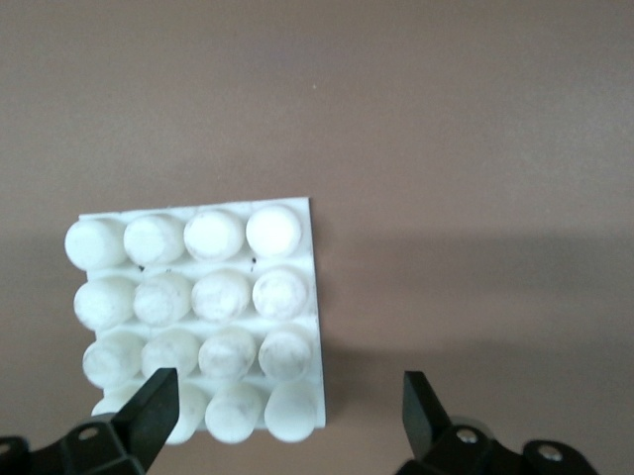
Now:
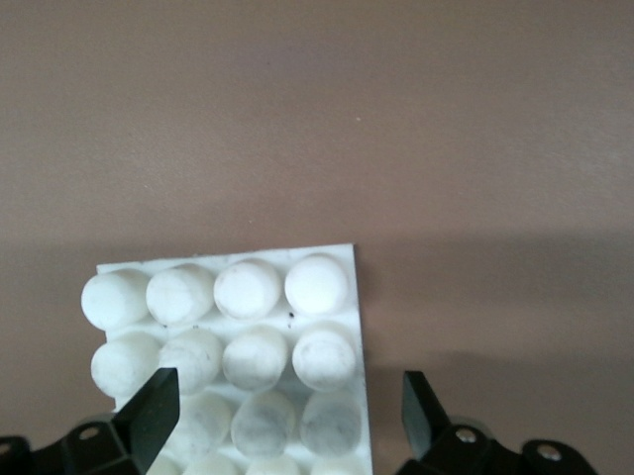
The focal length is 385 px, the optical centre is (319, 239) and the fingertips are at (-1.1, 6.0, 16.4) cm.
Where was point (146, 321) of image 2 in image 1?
[124, 265]
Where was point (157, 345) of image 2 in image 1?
[133, 285]
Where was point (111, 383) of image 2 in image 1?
[92, 317]
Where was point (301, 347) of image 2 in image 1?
[259, 283]
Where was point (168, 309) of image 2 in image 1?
[143, 249]
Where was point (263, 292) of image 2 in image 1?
[227, 236]
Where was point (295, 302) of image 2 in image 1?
[255, 244]
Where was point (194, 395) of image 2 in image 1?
[166, 327]
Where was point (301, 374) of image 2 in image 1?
[259, 307]
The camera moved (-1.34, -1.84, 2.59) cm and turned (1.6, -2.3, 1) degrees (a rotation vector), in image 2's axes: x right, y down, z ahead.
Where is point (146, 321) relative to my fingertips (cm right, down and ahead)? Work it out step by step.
Same point in image 1: (124, 265)
Lens distortion: small
With the camera's turn undone = (124, 265) rotated by (-1.6, 2.3, -1) degrees = (143, 278)
Disparity in y = 278 − 321 = -43 px
Pixels from centre = 278 − 239 = 39 px
Depth = (focal length × move down − pixels from centre × move ahead) ÷ disparity = (385 × (-1.84) − 39 × 2.59) ÷ (-43) = (-708.4 − 101.01) ÷ (-43) = -809.41 ÷ (-43) = 18.8 cm
Right of the camera = (x − centre x) × depth ÷ focal length = (146 − 319) × 18.8 ÷ 385 = -8.4 cm
Down from the camera = (y − centre y) × depth ÷ focal length = (321 − 239) × 18.8 ÷ 385 = 4.0 cm
Offset = (right, down, depth) − fingertips = (-8.4, 4.0, 18.8) − (-1.1, 6.0, 16.4) = (-7.3, -2.0, 2.4) cm
Between the fingers? no
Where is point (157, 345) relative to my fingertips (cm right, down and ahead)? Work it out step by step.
Same point in image 1: (133, 285)
Lens distortion: small
With the camera's turn undone = (133, 285) rotated by (-1.6, 2.3, -1) degrees = (152, 298)
Disparity in y = 298 − 345 = -47 px
Pixels from centre = 298 − 239 = 59 px
Depth = (focal length × move down − pixels from centre × move ahead) ÷ disparity = (385 × (-1.84) − 59 × 2.59) ÷ (-47) = (-708.4 − 152.81) ÷ (-47) = -861.21 ÷ (-47) = 18.3 cm
Right of the camera = (x − centre x) × depth ÷ focal length = (157 − 319) × 18.3 ÷ 385 = -7.7 cm
Down from the camera = (y − centre y) × depth ÷ focal length = (345 − 239) × 18.3 ÷ 385 = 5.0 cm
Offset = (right, down, depth) − fingertips = (-7.7, 5.0, 18.3) − (-1.1, 6.0, 16.4) = (-6.6, -1.0, 1.9) cm
Between the fingers? no
